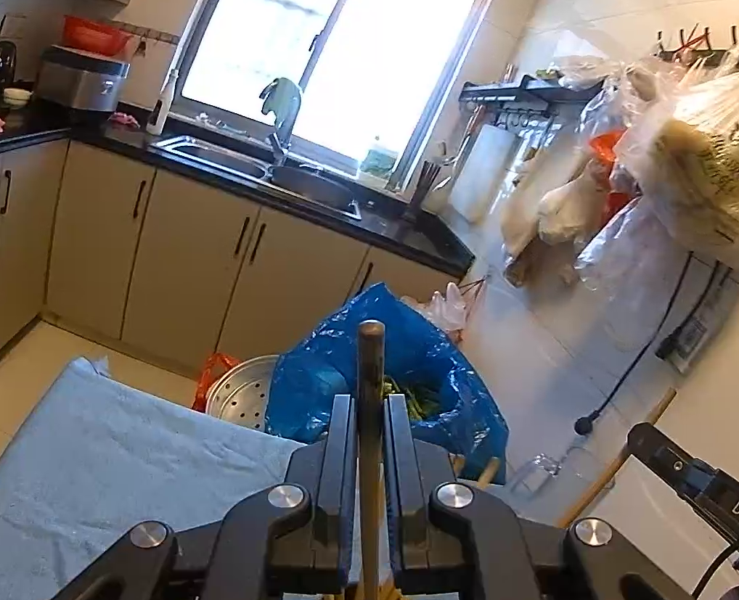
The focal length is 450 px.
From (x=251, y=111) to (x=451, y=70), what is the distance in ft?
2.953

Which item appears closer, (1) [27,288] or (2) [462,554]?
(2) [462,554]

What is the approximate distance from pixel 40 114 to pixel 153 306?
796 millimetres

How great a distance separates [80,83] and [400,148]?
1343 millimetres

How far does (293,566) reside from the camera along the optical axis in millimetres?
66

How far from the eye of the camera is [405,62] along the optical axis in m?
1.761

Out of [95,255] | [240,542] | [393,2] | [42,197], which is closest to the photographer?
[240,542]

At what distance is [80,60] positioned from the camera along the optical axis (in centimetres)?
102.8

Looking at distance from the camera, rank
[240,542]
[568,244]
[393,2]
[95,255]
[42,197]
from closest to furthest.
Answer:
[240,542] < [568,244] < [42,197] < [95,255] < [393,2]

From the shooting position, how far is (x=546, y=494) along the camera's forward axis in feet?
1.597

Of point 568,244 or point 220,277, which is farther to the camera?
point 220,277

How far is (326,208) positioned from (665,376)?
3.605 feet

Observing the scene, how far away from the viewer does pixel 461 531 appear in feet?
0.235

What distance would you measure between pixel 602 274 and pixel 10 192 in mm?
1448

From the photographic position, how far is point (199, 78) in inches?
67.60

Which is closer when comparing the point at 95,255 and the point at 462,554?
the point at 462,554

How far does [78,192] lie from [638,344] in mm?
1601

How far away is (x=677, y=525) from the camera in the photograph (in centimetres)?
47.3

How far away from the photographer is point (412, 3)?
1.654 meters

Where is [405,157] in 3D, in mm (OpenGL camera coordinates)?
(159, 628, -1904)

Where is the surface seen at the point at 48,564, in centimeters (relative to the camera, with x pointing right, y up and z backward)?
(-26.2, -21.7, -24.5)

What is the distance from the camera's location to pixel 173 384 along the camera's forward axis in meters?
1.492

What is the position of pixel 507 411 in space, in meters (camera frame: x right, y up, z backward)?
(0.327, -0.265, -1.007)
